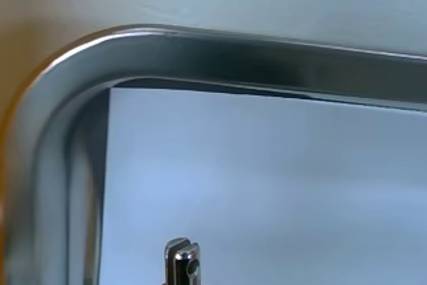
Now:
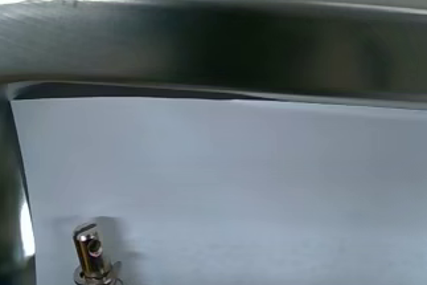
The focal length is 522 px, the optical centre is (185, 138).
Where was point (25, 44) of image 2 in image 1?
[142, 57]
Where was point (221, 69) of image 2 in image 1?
[244, 75]
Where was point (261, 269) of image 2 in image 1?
[253, 207]
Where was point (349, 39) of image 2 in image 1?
[312, 62]
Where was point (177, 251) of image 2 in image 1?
[200, 192]
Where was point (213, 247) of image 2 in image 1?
[223, 190]
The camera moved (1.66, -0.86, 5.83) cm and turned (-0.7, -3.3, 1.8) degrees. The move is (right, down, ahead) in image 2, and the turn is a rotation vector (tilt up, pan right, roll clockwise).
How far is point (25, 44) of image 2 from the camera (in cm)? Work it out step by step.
In image 1: (142, 57)
Lens distortion: small
Without the rotation = (142, 57) rotated by (0.7, 3.3, -1.8) degrees = (169, 52)
Parallax in x = 169 - 25 = 144 px
Pixels from centre = 169 - 185 = -16 px
Depth = (focal length · move right - pixels from centre · move ahead) / parallax = (522 · 1.66 - (-16) · 5.83) / 144 = (866.52 - (-93.28)) / 144 = 959.8 / 144 = 6.7 cm
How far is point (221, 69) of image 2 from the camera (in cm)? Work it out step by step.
In image 1: (244, 75)
Lens distortion: small
Without the rotation = (244, 75) rotated by (0.7, 3.3, -1.8) degrees = (273, 66)
Parallax in x = 273 - 221 = 52 px
Pixels from centre = 273 - 185 = 88 px
Depth = (focal length · move right - pixels from centre · move ahead) / parallax = (522 · 1.66 - 88 · 5.83) / 52 = (866.52 - 513.04) / 52 = 353.48 / 52 = 6.8 cm
